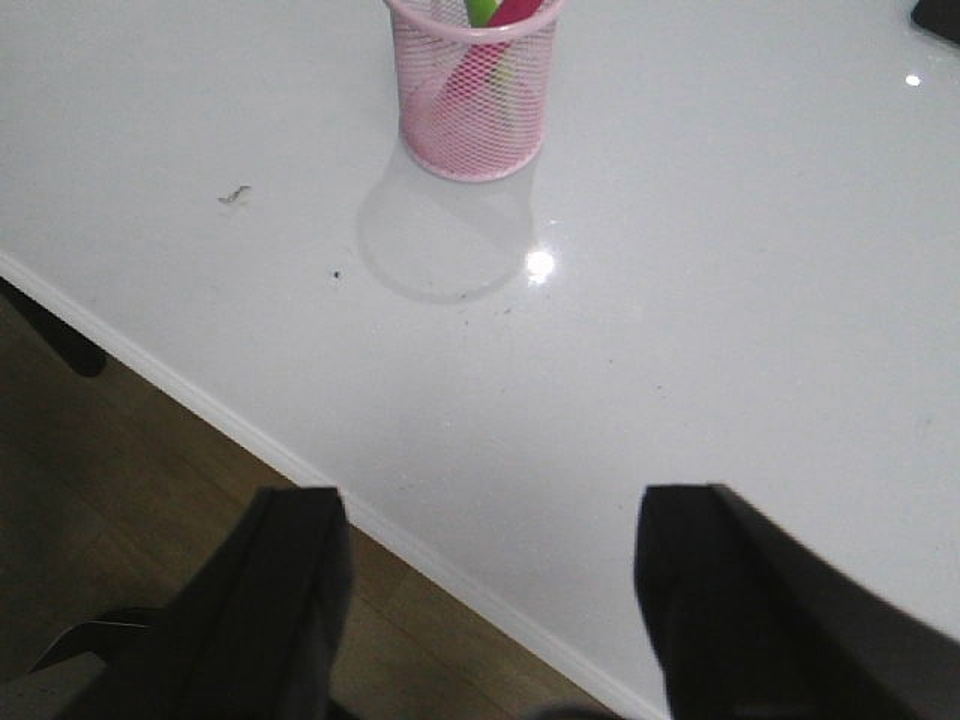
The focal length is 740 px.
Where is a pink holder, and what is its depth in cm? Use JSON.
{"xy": [471, 83], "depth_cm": 33.8}
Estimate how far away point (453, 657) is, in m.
1.018
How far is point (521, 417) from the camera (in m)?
0.338
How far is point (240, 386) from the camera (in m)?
0.342
